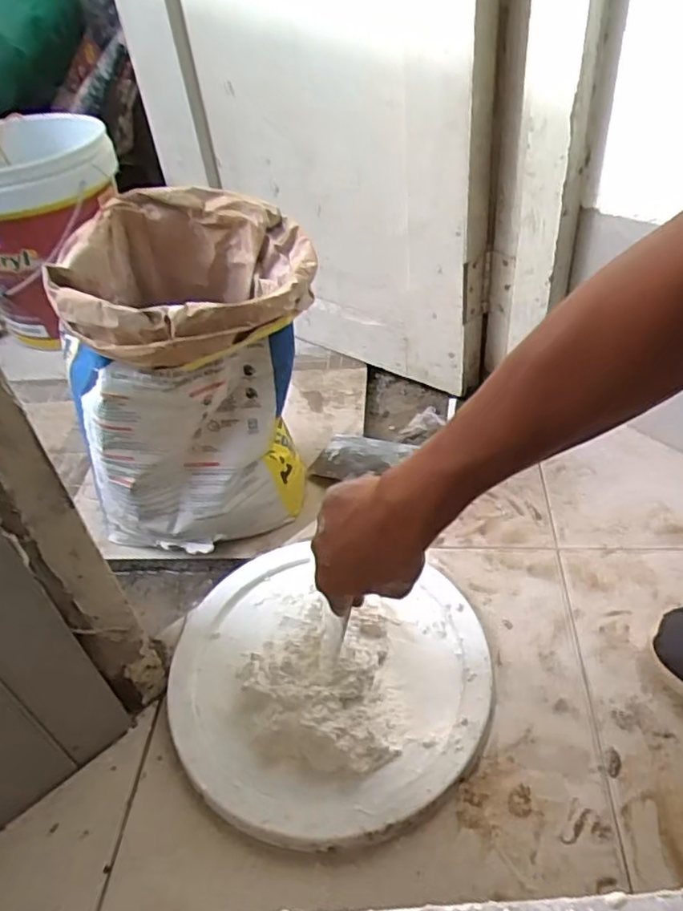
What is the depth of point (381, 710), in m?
0.567
